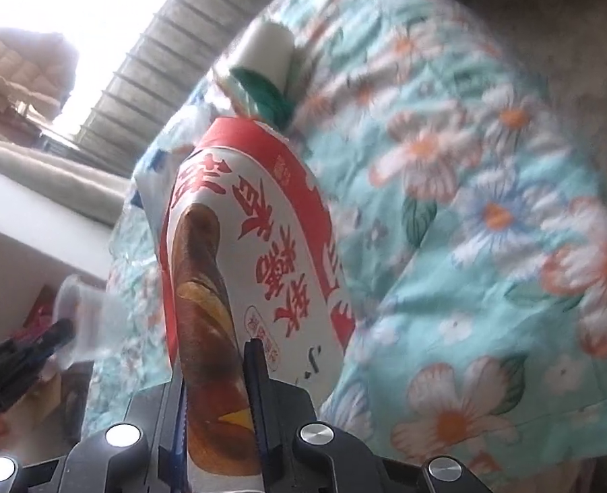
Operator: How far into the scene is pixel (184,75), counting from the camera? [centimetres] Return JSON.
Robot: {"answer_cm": 242.0}
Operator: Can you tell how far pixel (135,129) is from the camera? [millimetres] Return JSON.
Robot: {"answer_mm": 2578}
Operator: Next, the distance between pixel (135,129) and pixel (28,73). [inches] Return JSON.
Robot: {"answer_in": 36.2}
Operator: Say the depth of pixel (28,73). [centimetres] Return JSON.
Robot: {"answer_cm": 172.5}
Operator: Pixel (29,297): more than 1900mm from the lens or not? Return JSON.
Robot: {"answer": false}
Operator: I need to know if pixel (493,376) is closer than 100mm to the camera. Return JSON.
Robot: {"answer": false}
